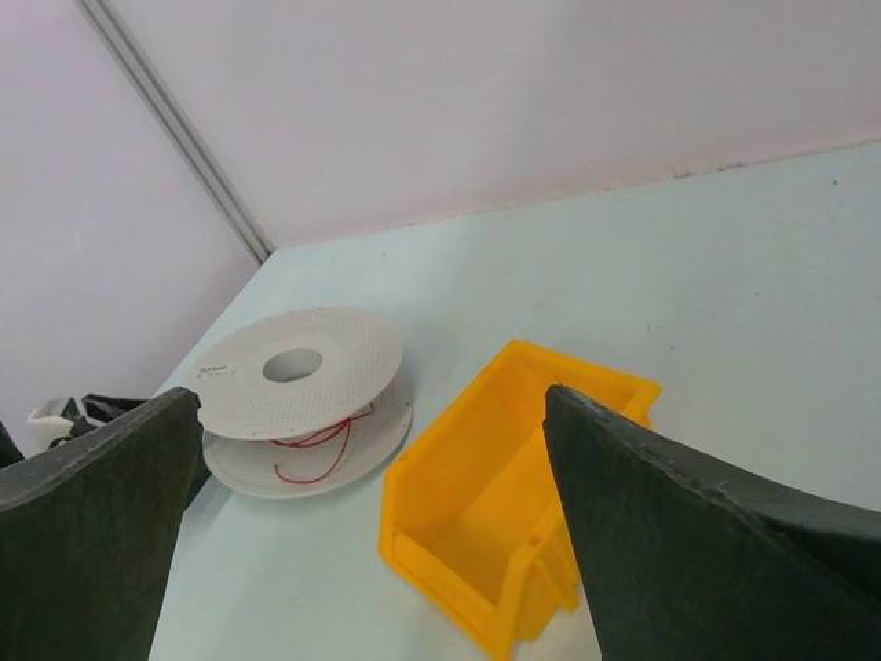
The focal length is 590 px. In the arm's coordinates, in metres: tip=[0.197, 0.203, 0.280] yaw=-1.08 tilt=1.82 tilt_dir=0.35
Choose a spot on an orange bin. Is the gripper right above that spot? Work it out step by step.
Orange bin: pixel (475, 537)
Spot straight below the gripper: below the picture
Gap right in the picture ≈ -0.060 m
Gap up in the picture ≈ 0.150 m
Picture right, in the arm's axes = (cos(yaw), sin(yaw)) = (cos(-1.08), sin(-1.08)) = (0.471, -0.882)
Picture up, in the arm's axes = (-sin(yaw), cos(yaw)) = (0.882, 0.471)
Move = gap right × picture right + gap up × picture up = -0.060 × (0.471, -0.882) + 0.150 × (0.882, 0.471) = (0.104, 0.124) m
Target = tip + move = (0.197, 0.203) + (0.104, 0.124) = (0.301, 0.327) m
Distance to move = √(0.104² + 0.124²) = 0.162 m
Lined up (within 0.02 m)? 0.162 ≥ 0.02, so no
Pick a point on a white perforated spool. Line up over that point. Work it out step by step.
White perforated spool: pixel (240, 460)
Spot straight below the gripper: below the picture
Gap right in the picture ≈ -0.258 m
Gap up in the picture ≈ 0.275 m
Picture right, in the arm's axes = (cos(yaw), sin(yaw)) = (cos(-1.08), sin(-1.08)) = (0.471, -0.882)
Picture up, in the arm's axes = (-sin(yaw), cos(yaw)) = (0.882, 0.471)
Move = gap right × picture right + gap up × picture up = -0.258 × (0.471, -0.882) + 0.275 × (0.882, 0.471) = (0.121, 0.357) m
Target = tip + move = (0.197, 0.203) + (0.121, 0.357) = (0.318, 0.560) m
Distance to move = √(0.121² + 0.357²) = 0.377 m
Lined up to begin with (within 0.02 m)? 0.377 ≥ 0.02, so no
